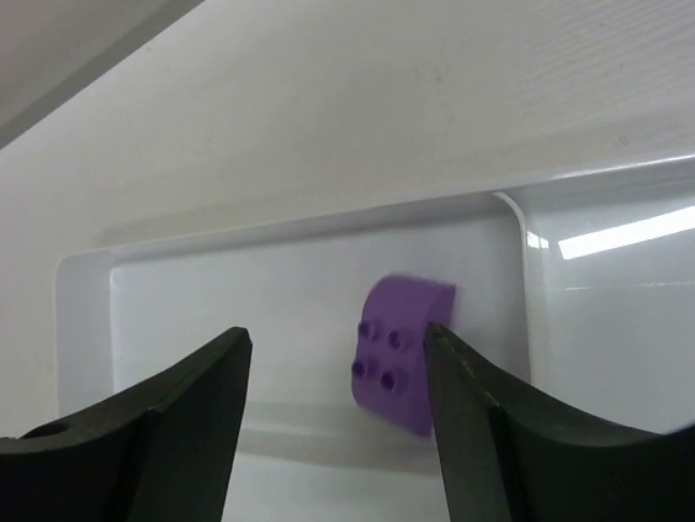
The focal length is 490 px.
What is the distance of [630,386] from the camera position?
0.572ft

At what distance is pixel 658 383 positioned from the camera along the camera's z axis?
0.559 ft

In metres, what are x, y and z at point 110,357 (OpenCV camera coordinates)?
(-0.150, 0.061, 0.306)

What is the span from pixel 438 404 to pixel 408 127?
0.139m

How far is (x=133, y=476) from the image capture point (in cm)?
7.2

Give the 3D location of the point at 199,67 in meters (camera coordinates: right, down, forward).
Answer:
(-0.087, -0.113, 0.287)

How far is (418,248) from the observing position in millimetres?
215

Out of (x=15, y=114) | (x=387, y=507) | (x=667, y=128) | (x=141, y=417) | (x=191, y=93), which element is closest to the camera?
(x=141, y=417)

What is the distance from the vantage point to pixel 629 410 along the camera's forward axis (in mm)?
174

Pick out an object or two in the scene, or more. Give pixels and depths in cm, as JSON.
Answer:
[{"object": "purple brick", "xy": [401, 349], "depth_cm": 18.6}]

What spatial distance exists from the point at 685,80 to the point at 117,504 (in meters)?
0.213

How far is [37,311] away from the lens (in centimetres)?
35.0

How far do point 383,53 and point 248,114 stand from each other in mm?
82

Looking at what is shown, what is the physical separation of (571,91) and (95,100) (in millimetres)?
297

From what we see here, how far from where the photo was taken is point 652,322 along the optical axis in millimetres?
173

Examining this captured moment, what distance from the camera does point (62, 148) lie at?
0.346 meters

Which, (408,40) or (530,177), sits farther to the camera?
(408,40)

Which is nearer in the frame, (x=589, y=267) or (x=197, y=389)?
(x=197, y=389)
